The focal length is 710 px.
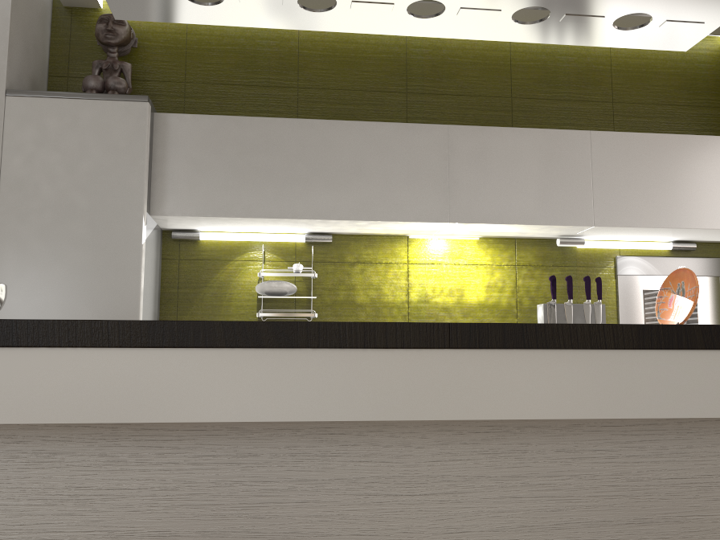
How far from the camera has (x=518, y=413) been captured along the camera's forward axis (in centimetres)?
145

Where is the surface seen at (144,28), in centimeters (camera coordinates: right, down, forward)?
(-100, -112, 331)

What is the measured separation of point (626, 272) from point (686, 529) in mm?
1921

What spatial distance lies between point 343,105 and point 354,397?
222 cm

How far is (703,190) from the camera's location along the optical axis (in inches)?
125

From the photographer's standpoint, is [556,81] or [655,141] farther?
[556,81]

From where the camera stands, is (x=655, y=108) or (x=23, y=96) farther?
(x=655, y=108)

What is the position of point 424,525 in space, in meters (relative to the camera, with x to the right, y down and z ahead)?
(0.15, 0.57, 1.60)

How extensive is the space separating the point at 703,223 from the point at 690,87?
33.9 inches

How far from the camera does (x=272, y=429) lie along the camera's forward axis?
1.59m

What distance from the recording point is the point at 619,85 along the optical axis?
3.56m

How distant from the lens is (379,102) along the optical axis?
340 cm

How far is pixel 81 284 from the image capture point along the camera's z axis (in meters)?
2.68

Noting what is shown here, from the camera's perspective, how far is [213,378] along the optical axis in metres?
1.39

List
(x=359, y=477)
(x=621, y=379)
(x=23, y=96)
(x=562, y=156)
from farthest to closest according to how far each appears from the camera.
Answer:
1. (x=562, y=156)
2. (x=23, y=96)
3. (x=359, y=477)
4. (x=621, y=379)

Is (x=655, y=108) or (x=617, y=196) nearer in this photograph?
(x=617, y=196)

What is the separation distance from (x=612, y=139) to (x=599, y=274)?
0.66 metres

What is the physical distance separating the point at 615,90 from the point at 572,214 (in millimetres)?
877

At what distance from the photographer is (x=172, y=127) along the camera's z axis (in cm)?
293

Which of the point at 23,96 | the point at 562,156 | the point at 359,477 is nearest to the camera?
the point at 359,477

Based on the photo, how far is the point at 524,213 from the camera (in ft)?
10.1

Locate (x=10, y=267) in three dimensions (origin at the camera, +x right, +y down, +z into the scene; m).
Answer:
(-1.31, -0.01, 2.66)

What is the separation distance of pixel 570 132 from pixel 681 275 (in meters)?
1.25
